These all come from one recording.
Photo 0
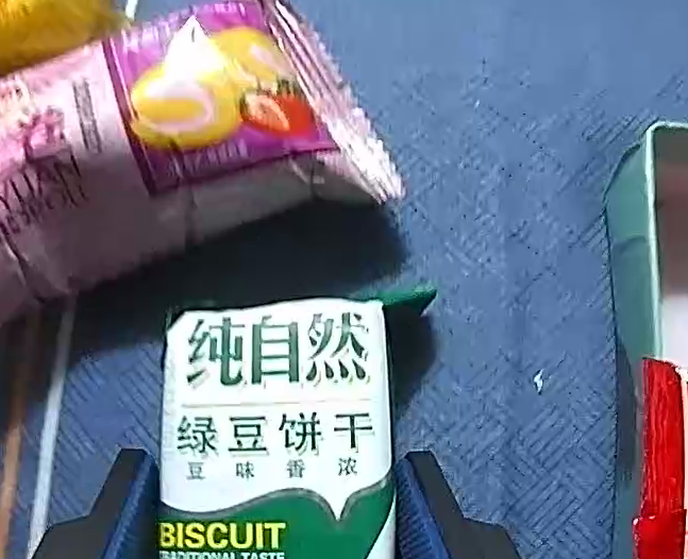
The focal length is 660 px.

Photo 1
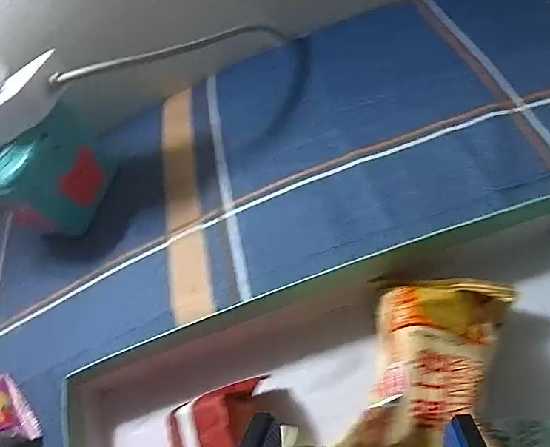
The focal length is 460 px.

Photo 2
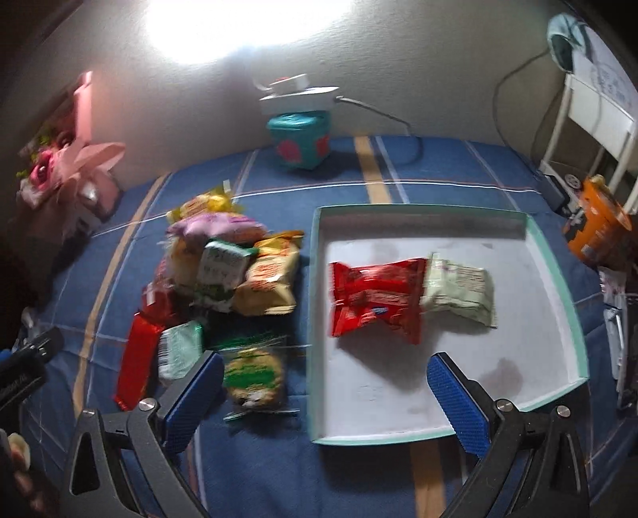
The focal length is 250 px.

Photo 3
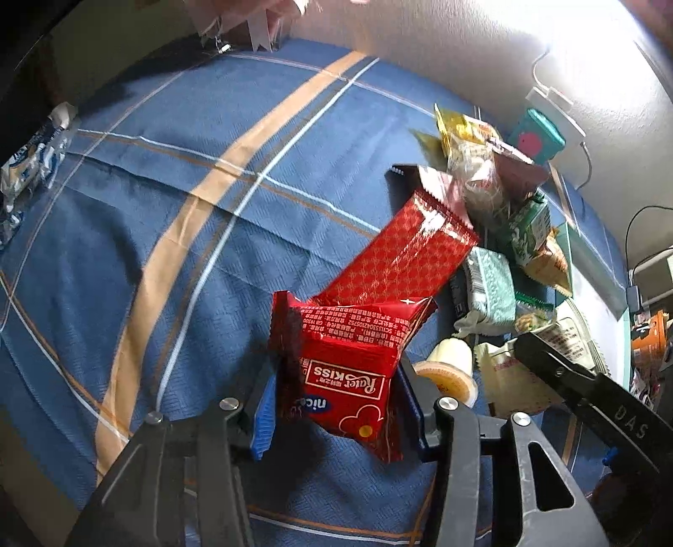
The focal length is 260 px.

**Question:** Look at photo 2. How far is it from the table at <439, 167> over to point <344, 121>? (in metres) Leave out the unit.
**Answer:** 0.193

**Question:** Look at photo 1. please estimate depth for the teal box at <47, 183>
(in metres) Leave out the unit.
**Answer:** 0.294

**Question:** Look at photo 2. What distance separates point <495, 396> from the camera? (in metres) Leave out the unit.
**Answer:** 0.164

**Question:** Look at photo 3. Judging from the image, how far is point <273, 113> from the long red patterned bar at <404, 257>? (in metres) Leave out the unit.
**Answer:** 0.188

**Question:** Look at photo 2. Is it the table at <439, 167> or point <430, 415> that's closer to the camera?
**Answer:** point <430, 415>

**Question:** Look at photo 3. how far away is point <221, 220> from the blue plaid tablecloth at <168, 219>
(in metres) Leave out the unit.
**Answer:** 0.041

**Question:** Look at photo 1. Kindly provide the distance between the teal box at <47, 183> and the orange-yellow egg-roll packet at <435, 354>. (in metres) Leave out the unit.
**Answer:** 0.274

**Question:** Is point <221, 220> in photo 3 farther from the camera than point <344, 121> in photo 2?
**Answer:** Nope

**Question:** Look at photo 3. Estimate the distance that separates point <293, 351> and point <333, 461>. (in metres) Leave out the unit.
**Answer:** 0.083

